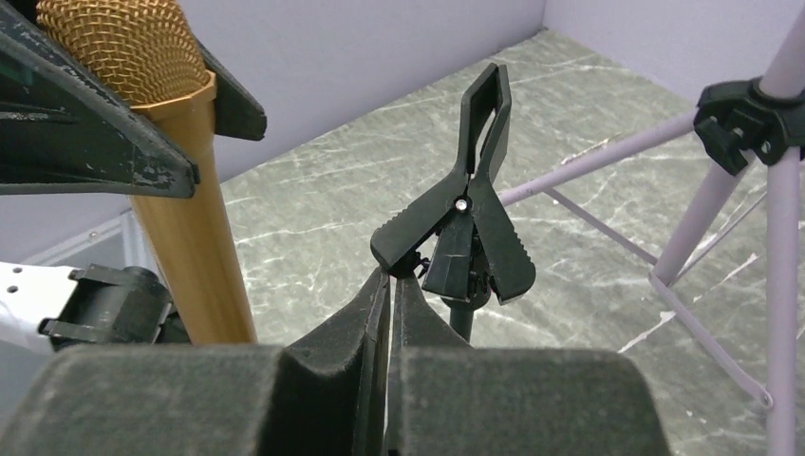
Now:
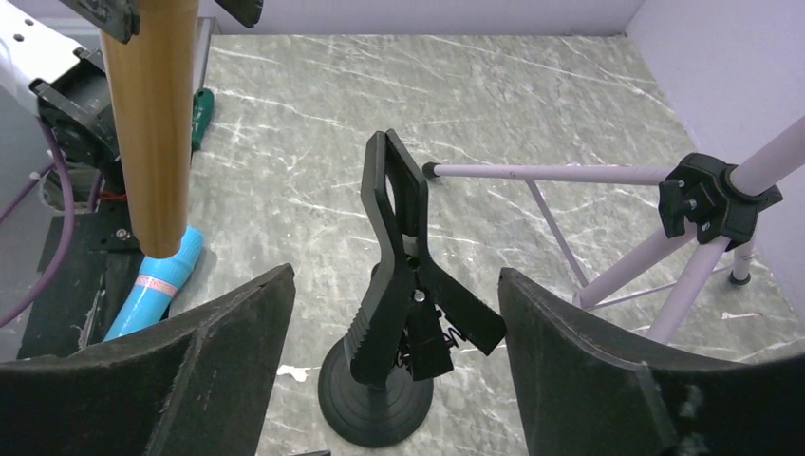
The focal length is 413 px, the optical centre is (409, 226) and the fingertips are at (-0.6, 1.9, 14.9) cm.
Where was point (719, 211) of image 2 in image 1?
[772, 126]
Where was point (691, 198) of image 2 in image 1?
[733, 127]
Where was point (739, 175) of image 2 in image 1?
[771, 82]
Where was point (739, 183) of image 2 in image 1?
[775, 91]
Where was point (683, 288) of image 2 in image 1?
[779, 216]
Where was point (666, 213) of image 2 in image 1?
[718, 152]
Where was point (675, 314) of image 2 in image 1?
[786, 246]
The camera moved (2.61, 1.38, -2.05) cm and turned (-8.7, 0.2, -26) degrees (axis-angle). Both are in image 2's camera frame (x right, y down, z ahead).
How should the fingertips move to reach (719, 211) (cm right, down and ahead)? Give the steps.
In image 1: (772, 126)
Lens distortion: small
Without the rotation = (772, 126) rotated by (8.7, -0.2, 26) degrees = (797, 235)
Shift in x = 797 - 719 = 78 px
Pixels from centre = 797 - 409 = 388 px
Depth = (focal length * move right - pixels from centre * move ahead) / shift = (413 * 2.61 - 388 * (-2.05)) / 78 = (1077.93 - (-795.4)) / 78 = 1873.33 / 78 = 24.0 cm
Right of the camera: about 18.2 cm
Down from the camera: about -0.9 cm
Offset = (right, down, depth) - fingertips = (18.2, -0.9, 24.0) - (-0.6, 1.9, 14.9) = (18.8, -2.8, 9.1) cm
Between the fingers? no
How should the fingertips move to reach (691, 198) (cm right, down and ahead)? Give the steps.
In image 1: (733, 127)
Lens distortion: small
Without the rotation = (733, 127) rotated by (8.7, -0.2, 26) degrees = (762, 219)
Shift in x = 762 - 691 = 71 px
Pixels from centre = 762 - 409 = 353 px
Depth = (focal length * move right - pixels from centre * move ahead) / shift = (413 * 2.61 - 353 * (-2.05)) / 71 = (1077.93 - (-723.65)) / 71 = 1801.58 / 71 = 25.4 cm
Right of the camera: about 17.5 cm
Down from the camera: about -1.7 cm
Offset = (right, down, depth) - fingertips = (17.5, -1.7, 25.4) - (-0.6, 1.9, 14.9) = (18.1, -3.6, 10.5) cm
Between the fingers? no
